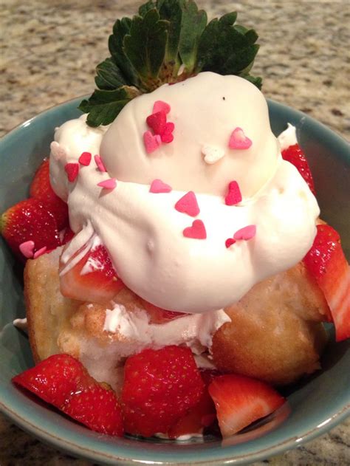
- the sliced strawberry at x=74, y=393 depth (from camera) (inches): 9.6
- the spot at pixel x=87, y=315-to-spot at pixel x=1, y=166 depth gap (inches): 1.6
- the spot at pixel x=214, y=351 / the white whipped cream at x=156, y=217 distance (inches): 2.1
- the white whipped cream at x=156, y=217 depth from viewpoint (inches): 9.4
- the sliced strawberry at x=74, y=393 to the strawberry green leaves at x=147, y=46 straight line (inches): 4.5
